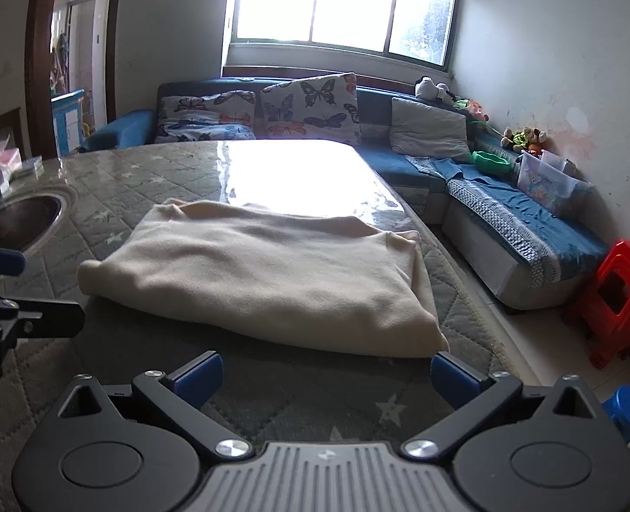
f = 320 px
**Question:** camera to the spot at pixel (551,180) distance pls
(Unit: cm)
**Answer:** about 144.8 cm

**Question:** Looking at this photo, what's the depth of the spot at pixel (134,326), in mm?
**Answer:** about 209 mm

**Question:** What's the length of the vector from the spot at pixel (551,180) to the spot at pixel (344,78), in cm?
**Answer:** about 143.2 cm

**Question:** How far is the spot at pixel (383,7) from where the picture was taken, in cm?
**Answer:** about 236.4 cm

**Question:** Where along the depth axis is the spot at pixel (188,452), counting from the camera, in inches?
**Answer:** about 2.0 in

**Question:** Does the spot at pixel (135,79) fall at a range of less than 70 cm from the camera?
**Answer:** no

